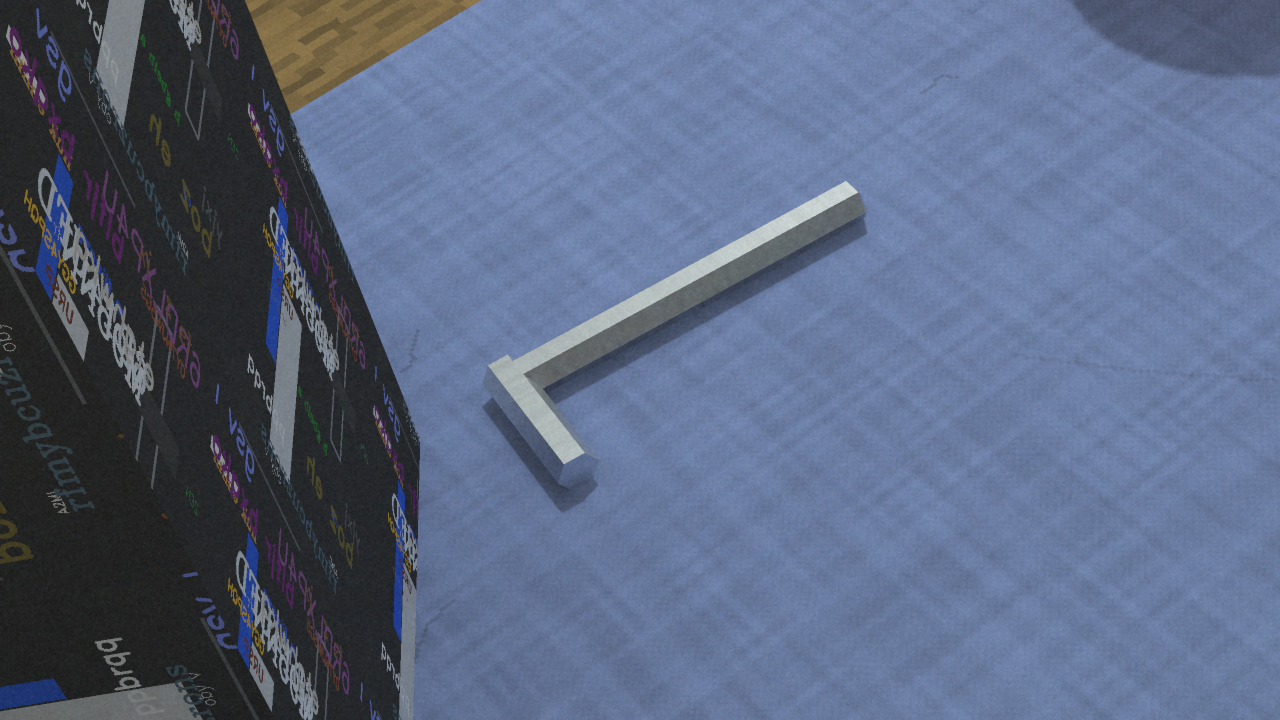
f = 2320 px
Tell me how far into the scene the spot at (1238,218) sits, measured from the camera. Answer: 35.6 cm
Give me the direct distance from the hex key at (646,319) to the spot at (21,289). Answer: 16.2 cm
Estimate the camera's range to the hex key at (646,319). Answer: 35.9 cm
Estimate depth: the spot at (310,525). Answer: 28.4 cm
I need to know: is the spot at (347,510) over 70 cm from the camera? Yes or no? Answer: no
